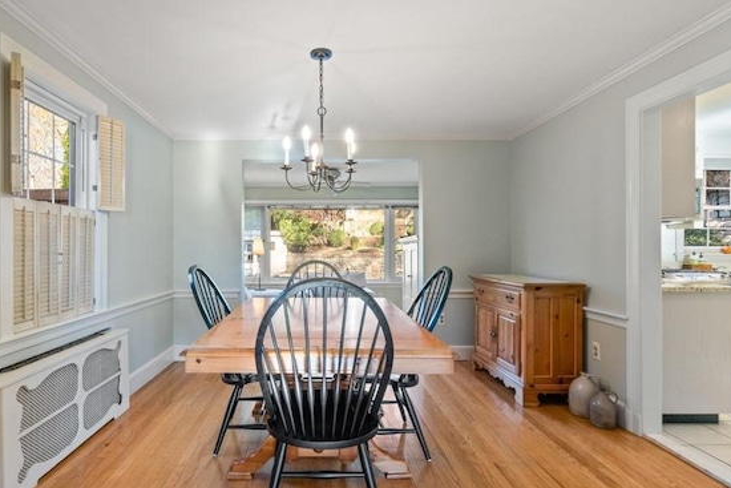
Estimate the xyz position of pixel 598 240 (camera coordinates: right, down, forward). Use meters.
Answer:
(1.69, -0.03, 3.16)

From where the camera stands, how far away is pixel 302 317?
8.04 ft

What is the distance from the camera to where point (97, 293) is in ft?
10.3

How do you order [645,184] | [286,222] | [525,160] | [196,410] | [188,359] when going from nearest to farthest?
[188,359], [645,184], [196,410], [525,160], [286,222]

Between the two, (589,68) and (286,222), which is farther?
(286,222)

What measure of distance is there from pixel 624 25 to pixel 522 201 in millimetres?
2289

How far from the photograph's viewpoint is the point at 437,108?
12.5 ft

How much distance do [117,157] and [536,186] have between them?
352 cm

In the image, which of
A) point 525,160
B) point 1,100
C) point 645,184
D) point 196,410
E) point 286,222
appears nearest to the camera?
point 1,100

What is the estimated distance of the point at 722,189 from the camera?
4.48m

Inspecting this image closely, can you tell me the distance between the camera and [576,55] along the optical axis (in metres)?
2.72

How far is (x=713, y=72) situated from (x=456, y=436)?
8.01 ft

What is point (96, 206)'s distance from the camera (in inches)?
121

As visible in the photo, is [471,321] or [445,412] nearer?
[445,412]

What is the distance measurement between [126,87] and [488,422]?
3.50 meters

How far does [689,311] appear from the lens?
2.78 metres

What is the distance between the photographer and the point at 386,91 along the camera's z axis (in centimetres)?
340

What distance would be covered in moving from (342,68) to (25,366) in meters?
2.39

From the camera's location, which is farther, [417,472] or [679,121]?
[679,121]

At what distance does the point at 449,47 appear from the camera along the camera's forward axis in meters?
2.63

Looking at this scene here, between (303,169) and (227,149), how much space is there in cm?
182

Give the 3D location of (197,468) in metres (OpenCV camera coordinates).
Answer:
(-0.86, 1.16, 2.33)

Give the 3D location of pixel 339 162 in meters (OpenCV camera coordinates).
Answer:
(-0.29, -0.95, 5.31)
